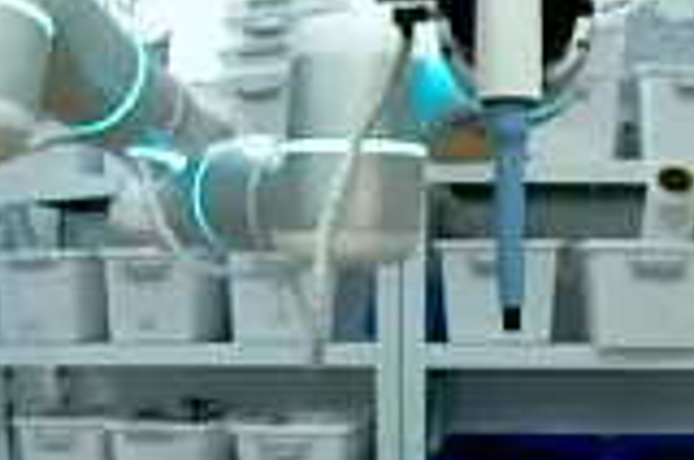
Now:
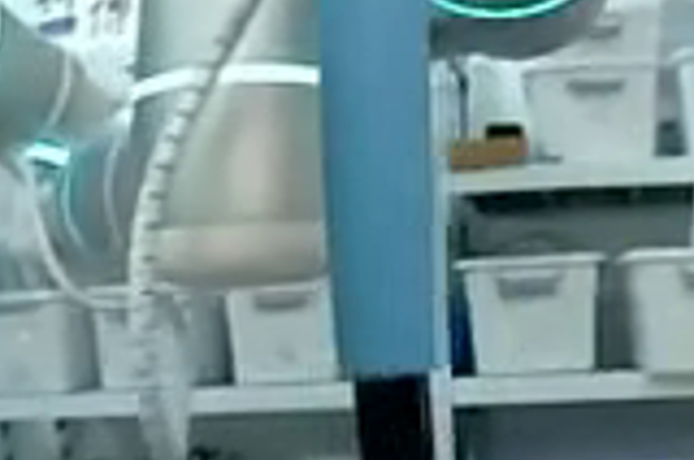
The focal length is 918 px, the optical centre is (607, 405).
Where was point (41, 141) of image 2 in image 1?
[155, 145]
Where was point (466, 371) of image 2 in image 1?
[438, 337]
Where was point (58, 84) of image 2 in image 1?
[174, 105]
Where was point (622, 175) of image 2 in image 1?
[583, 174]
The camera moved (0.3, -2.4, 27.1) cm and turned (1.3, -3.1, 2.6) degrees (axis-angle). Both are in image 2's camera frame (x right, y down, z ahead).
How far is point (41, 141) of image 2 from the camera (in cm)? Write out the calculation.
Same point in image 1: (155, 145)
Lens distortion: too large to triangulate
Estimated depth ≈ 53.8 cm
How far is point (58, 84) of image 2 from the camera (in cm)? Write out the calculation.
Same point in image 1: (174, 105)
Lens distortion: too large to triangulate
Estimated depth ≈ 53.3 cm
